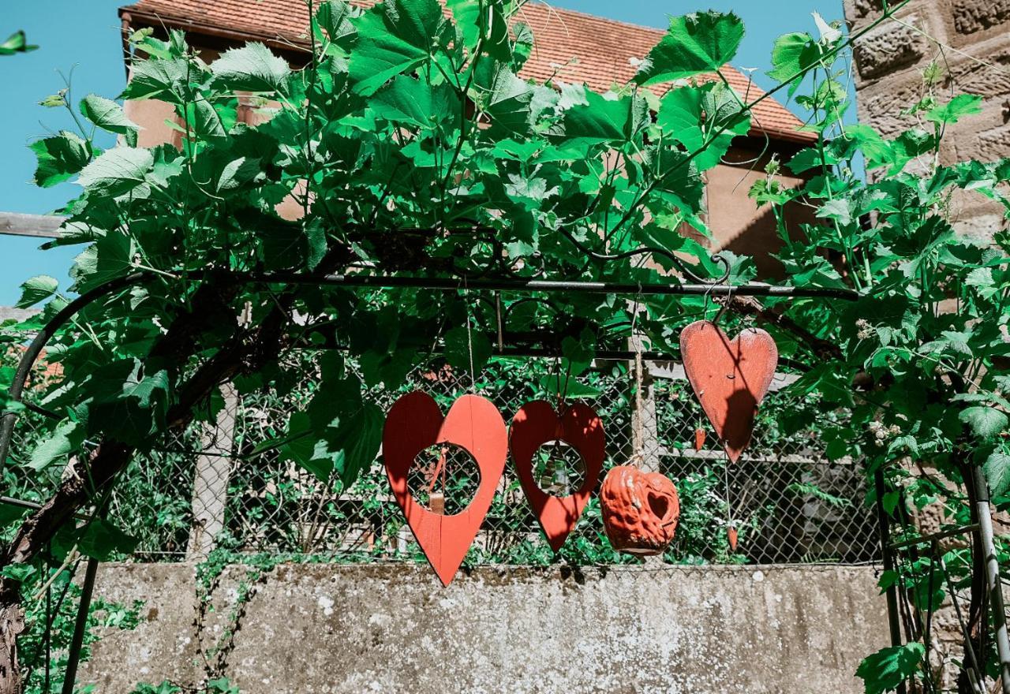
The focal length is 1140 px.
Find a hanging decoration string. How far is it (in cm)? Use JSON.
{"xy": [637, 384], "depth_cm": 225.2}
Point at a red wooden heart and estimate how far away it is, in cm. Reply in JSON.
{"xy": [435, 430], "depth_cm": 210.2}
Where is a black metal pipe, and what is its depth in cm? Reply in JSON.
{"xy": [549, 288], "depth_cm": 216.6}
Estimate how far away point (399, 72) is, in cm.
190.9
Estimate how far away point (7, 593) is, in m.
2.066
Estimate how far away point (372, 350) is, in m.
2.235
